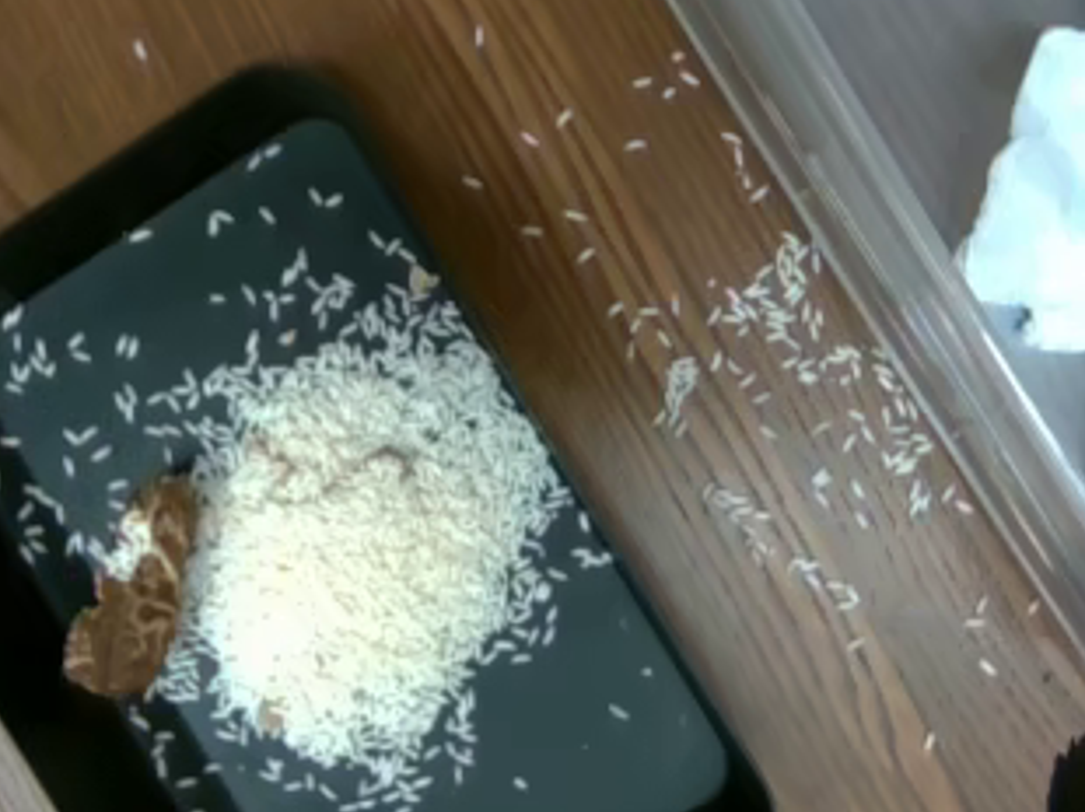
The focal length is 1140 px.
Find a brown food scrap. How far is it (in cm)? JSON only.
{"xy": [127, 631], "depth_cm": 34.8}
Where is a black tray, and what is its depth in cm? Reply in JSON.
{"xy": [631, 810], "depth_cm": 36.0}
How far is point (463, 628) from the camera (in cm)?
35.9
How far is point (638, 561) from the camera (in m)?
0.355
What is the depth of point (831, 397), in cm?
34.6
